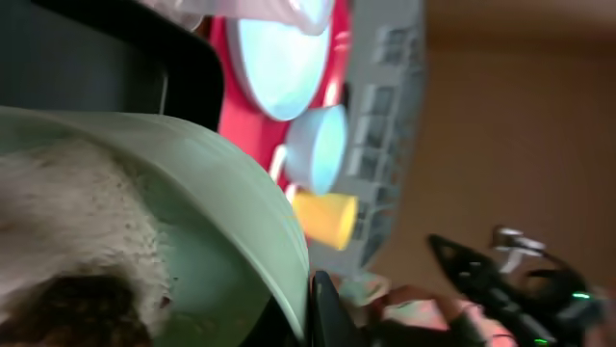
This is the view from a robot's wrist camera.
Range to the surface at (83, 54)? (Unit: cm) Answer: 15.5 cm
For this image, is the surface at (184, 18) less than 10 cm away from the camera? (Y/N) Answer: N
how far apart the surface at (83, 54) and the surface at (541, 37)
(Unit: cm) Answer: 90.8 cm
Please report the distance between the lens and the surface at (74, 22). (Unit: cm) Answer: 14.9 cm
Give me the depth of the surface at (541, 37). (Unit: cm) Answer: 72.3 cm
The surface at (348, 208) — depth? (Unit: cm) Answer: 39.6 cm
